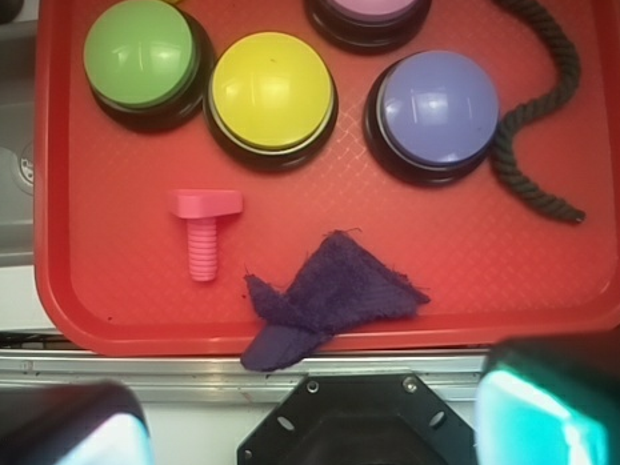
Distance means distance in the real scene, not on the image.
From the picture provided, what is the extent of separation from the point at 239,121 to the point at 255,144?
1.6cm

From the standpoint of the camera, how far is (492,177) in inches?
11.73

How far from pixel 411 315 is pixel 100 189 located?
0.224m

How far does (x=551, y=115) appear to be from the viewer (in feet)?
0.994

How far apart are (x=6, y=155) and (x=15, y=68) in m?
0.066

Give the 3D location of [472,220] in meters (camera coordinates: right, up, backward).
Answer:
(0.110, 0.008, -0.295)

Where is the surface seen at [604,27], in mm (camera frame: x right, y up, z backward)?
(215, 151, -305)

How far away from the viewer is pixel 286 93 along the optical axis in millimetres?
268

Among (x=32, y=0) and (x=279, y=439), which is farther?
(x=32, y=0)

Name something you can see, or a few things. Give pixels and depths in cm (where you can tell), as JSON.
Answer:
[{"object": "dark blue cloth", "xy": [330, 292], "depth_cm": 27.0}, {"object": "red tray", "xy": [515, 272], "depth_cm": 29.2}, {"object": "yellow button", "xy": [271, 93], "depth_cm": 26.8}, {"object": "green button", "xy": [144, 59], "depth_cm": 27.6}, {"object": "dark rope", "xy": [538, 107]}, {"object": "small bright pink bolt", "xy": [204, 229], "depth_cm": 28.0}]

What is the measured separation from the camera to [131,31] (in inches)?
10.91

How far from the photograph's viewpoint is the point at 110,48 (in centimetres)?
27.8

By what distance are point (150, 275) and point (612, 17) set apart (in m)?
0.374

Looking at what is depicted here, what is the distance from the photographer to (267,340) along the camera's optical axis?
26.6 centimetres

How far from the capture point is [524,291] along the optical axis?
291mm

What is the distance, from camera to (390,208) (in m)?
0.296
